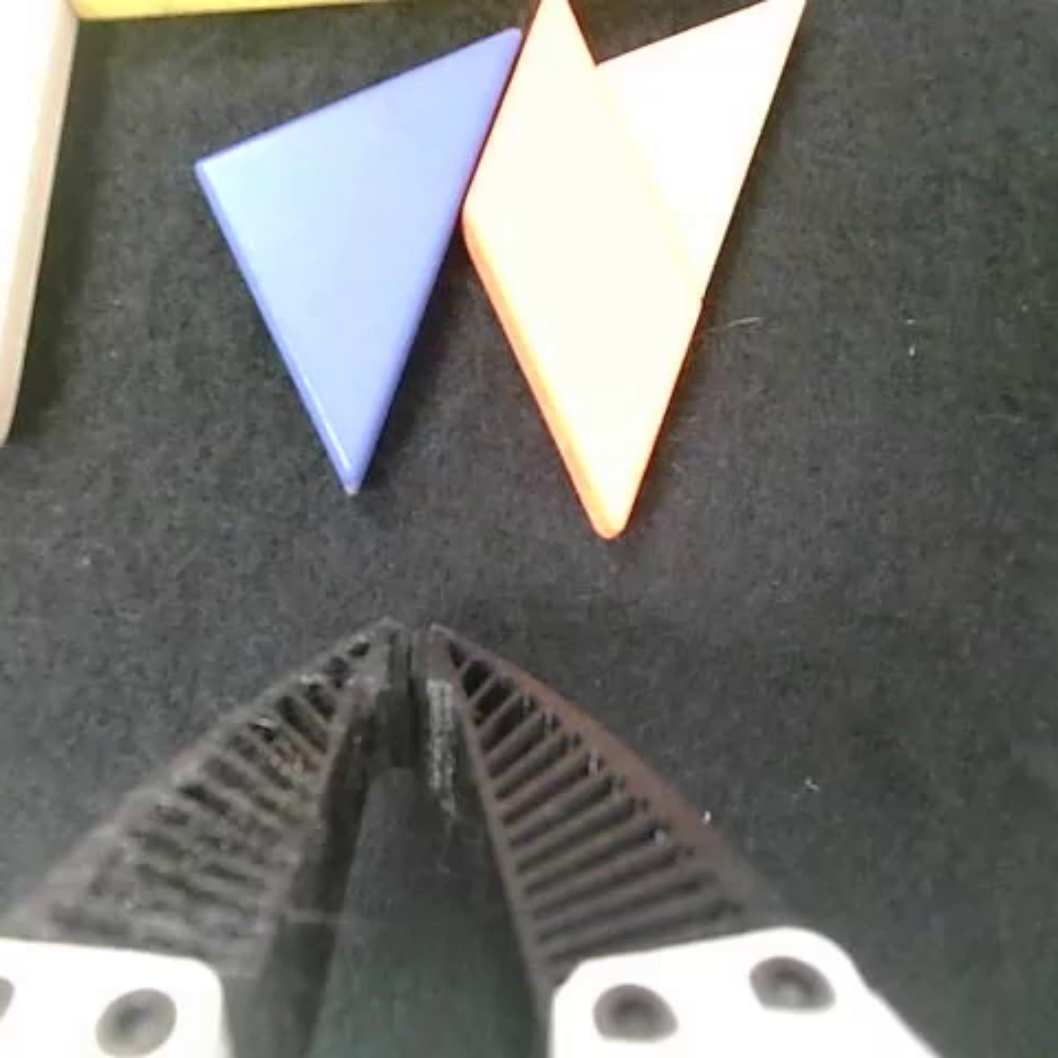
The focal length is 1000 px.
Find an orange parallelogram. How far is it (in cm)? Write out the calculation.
Position in the image: (585, 274)
Opposite edges: (471, 190), (711, 271)
Apparent size = √((711 − 471)² + (271 − 190)²) = 253 px
Real size ≈ 3.4 cm
Depth = focal length × real size / apparent size = 1000 × 3.4 / 253 = 13.4 cm
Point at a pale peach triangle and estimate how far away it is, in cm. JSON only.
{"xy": [704, 113], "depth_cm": 13.8}
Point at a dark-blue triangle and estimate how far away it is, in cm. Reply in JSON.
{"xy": [355, 228], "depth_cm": 12.9}
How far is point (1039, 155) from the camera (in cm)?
15.1
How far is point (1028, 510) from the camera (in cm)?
14.6
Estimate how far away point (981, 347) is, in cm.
14.8
